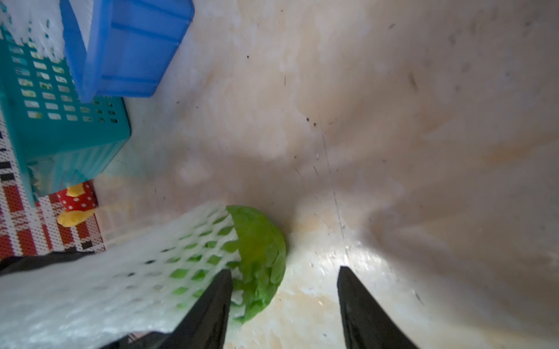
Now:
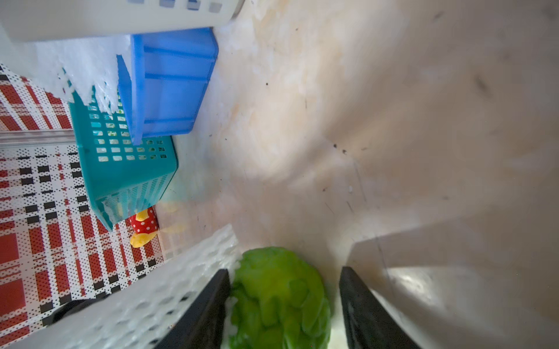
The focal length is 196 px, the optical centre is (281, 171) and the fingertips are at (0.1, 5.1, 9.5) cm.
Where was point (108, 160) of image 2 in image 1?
[42, 117]
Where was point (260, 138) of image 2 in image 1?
[236, 108]
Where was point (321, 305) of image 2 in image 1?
[284, 260]
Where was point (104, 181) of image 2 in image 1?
[36, 142]
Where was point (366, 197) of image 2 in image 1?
[329, 162]
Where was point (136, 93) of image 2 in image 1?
[97, 41]
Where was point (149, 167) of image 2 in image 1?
[96, 132]
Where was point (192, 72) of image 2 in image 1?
[164, 31]
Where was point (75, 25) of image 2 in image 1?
out of view
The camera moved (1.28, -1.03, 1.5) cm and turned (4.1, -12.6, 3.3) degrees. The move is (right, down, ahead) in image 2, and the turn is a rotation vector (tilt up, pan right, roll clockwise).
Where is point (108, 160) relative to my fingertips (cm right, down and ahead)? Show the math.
Same point in image 1: (42, 117)
Lens distortion: small
With the camera's turn undone = (42, 117) rotated by (-4.1, 12.6, -3.3) degrees = (128, 151)
Disparity in x = 128 - 108 = 20 px
Pixels from centre = 128 - 281 = -153 px
Depth = (focal length * move right - pixels from centre * move ahead) / disparity = (196 * 1.28 - (-153) * 1.5) / 20 = (250.88 - (-229.5)) / 20 = 480.38 / 20 = 24.0 cm
Right of the camera = (x - centre x) * depth / focal length = (108 - 281) * 24.0 / 196 = -21.2 cm
Down from the camera = (y - centre y) * depth / focal length = (160 - 171) * 24.0 / 196 = -1.3 cm
Offset = (right, down, depth) - fingertips = (-21.2, -1.3, 24.0) - (0.1, 5.1, 9.5) = (-21.3, -6.4, 14.5) cm
Between the fingers? no
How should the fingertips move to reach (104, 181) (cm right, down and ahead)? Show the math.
Same point in image 1: (36, 142)
Lens distortion: small
With the camera's turn undone = (36, 142) rotated by (-4.1, 12.6, -3.3) degrees = (124, 171)
Disparity in x = 124 - 104 = 20 px
Pixels from centre = 124 - 281 = -157 px
Depth = (focal length * move right - pixels from centre * move ahead) / disparity = (196 * 1.28 - (-157) * 1.5) / 20 = (250.88 - (-235.5)) / 20 = 486.38 / 20 = 24.3 cm
Right of the camera = (x - centre x) * depth / focal length = (104 - 281) * 24.3 / 196 = -21.9 cm
Down from the camera = (y - centre y) * depth / focal length = (181 - 171) * 24.3 / 196 = 1.2 cm
Offset = (right, down, depth) - fingertips = (-21.9, 1.2, 24.3) - (0.1, 5.1, 9.5) = (-22.0, -3.9, 14.8) cm
Between the fingers? no
